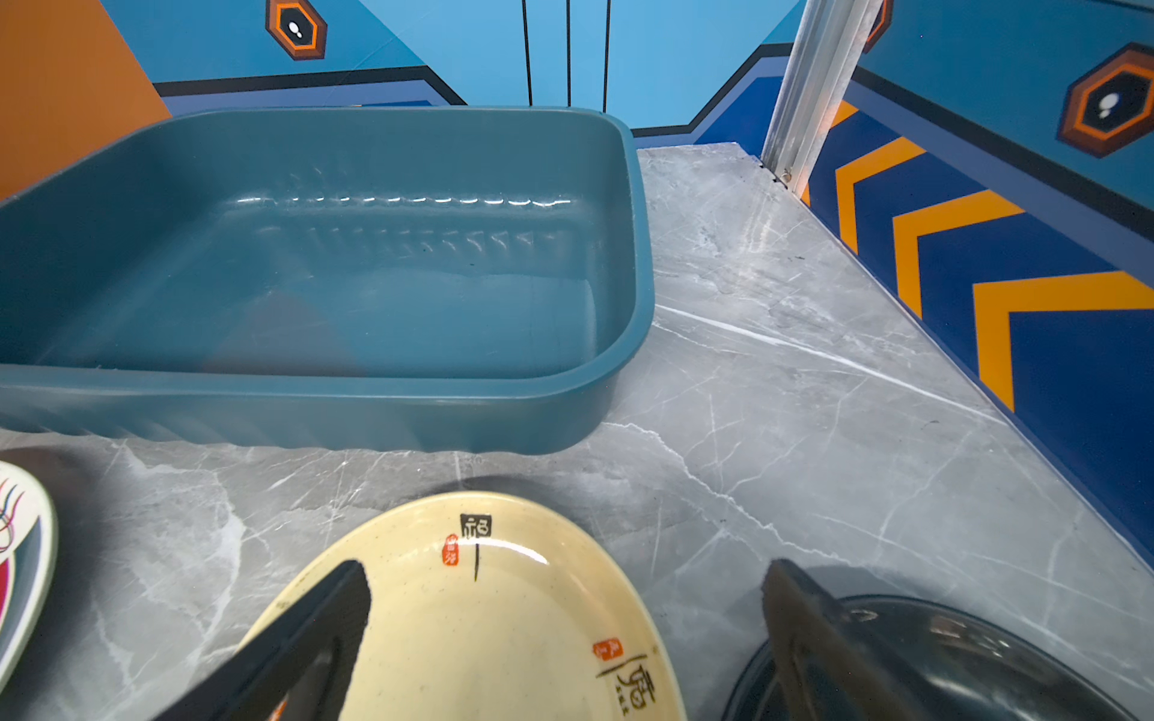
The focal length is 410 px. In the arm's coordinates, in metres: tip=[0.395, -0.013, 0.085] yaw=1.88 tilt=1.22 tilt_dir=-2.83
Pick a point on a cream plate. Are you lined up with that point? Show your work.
Cream plate: pixel (499, 624)
Spot straight below the gripper: (564, 645)
Gap right in the image ≈ -0.025 m
Gap up in the image ≈ 0.007 m
Image right, in the arm's axes = (cos(yaw), sin(yaw)) = (cos(1.88), sin(1.88)) = (-0.304, 0.953)
Image up, in the arm's axes = (-sin(yaw), cos(yaw)) = (-0.953, -0.304)
Move = gap right × image right + gap up × image up = -0.025 × (-0.304, 0.953) + 0.007 × (-0.953, -0.304) = (0.001, -0.026) m
New position = tip + move = (0.395, -0.013) + (0.001, -0.026) = (0.396, -0.039) m
Distance to move = √(0.001² + (-0.026)²) = 0.026 m
Lined up (within 0.02 m)? 0.026 ≥ 0.02, so no
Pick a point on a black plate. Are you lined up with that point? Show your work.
Black plate: pixel (936, 655)
Spot straight below the gripper: (564, 645)
Gap right in the image ≈ 0.123 m
Gap up in the image ≈ -0.007 m
Image right, in the arm's axes = (cos(yaw), sin(yaw)) = (cos(1.88), sin(1.88)) = (-0.304, 0.953)
Image up, in the arm's axes = (-sin(yaw), cos(yaw)) = (-0.953, -0.304)
Move = gap right × image right + gap up × image up = 0.123 × (-0.304, 0.953) + (-0.007) × (-0.953, -0.304) = (-0.031, 0.119) m
New position = tip + move = (0.395, -0.013) + (-0.031, 0.119) = (0.364, 0.106) m
Distance to move = √((-0.031)² + 0.119²) = 0.123 m
Lined up (within 0.02 m)? 0.123 ≥ 0.02, so no
